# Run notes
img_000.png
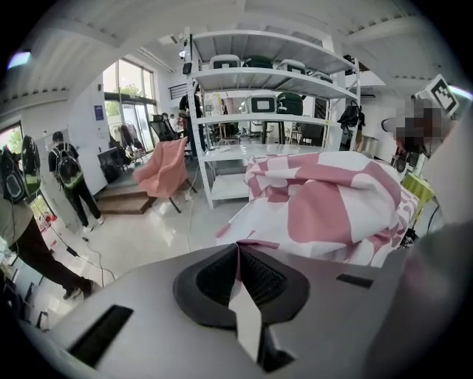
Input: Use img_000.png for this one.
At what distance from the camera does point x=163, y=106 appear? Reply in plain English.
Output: 4.26 m, roughly.
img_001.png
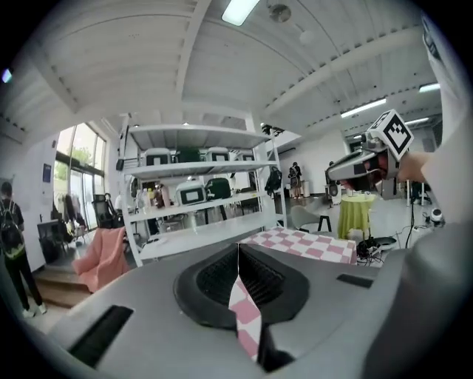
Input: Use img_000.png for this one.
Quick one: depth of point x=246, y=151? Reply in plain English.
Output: Estimated at 1.19 m.
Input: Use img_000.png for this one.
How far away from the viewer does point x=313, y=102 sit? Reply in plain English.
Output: Point x=313, y=102 sits about 2.63 m away.
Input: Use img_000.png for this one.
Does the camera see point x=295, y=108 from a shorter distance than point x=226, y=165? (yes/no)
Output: Yes
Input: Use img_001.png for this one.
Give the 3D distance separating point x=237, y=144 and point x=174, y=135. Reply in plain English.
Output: Approximately 1.01 m.
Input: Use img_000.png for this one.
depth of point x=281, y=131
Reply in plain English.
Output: Roughly 1.89 m.
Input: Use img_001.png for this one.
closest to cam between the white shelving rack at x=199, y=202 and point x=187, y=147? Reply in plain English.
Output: The white shelving rack at x=199, y=202 is nearer.
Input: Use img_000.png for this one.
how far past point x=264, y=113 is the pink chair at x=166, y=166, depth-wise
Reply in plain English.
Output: About 0.19 m.
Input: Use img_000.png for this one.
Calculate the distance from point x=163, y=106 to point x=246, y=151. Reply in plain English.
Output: The distance is about 6.11 m.
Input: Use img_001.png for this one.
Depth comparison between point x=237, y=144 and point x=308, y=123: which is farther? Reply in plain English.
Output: Point x=308, y=123.
